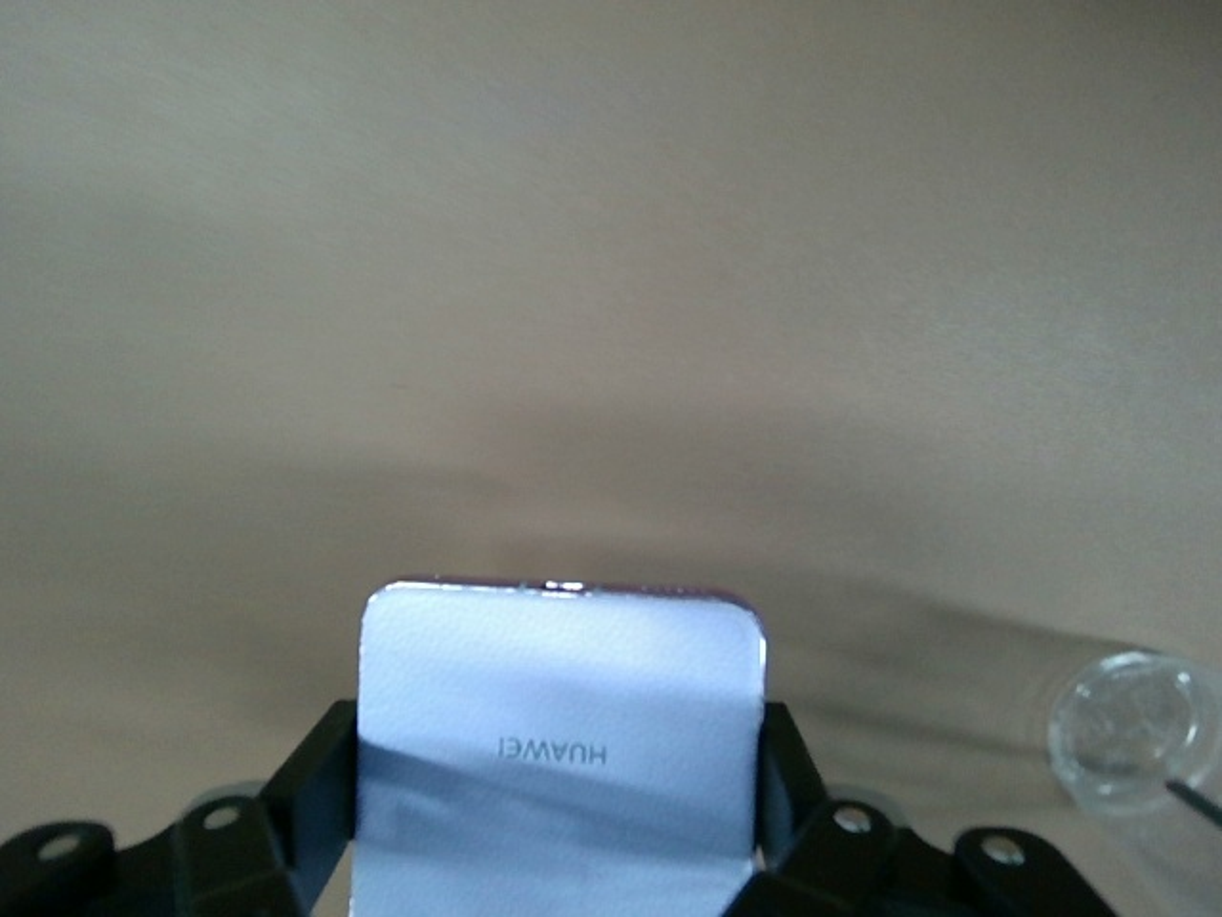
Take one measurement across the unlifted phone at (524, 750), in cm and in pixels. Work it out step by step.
Actual size ≈ 7.2 cm
Endpoints: (360, 746), (755, 758)
Apparent size = √((755 - 360)² + (758 - 746)²) = 395 px
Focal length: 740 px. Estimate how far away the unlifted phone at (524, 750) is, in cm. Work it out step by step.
Depth = focal length × actual size / apparent size = 740 × 7.2 / 395 = 13.5 cm
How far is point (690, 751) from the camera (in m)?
0.134
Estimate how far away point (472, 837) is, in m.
0.135
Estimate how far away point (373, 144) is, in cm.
20.8
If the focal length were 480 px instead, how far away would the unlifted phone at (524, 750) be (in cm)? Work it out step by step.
Depth = focal length × actual size / apparent size = 480 × 7.2 / 395 = 8.7 cm
